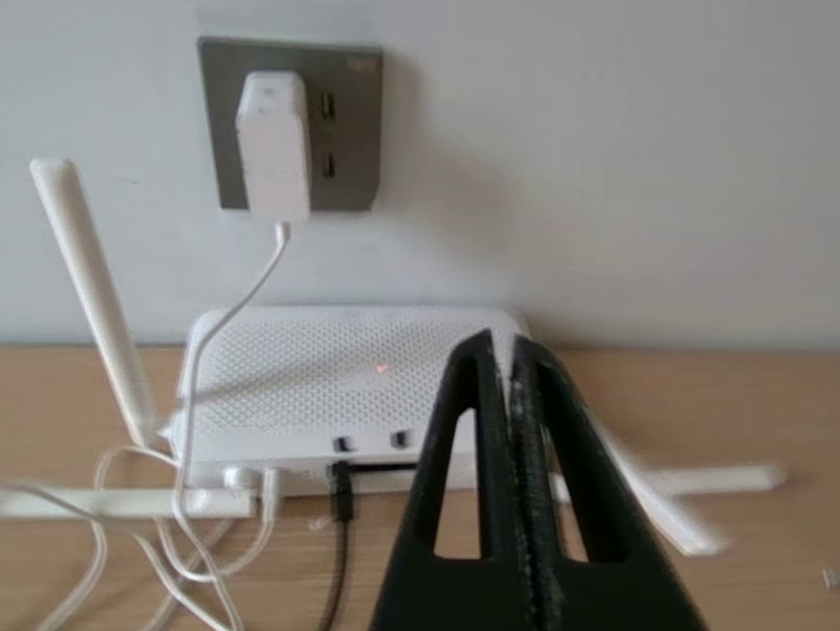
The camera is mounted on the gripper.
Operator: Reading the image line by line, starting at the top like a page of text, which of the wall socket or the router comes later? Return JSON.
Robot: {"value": "the router"}
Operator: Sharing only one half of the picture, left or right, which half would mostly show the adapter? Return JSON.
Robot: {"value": "left"}
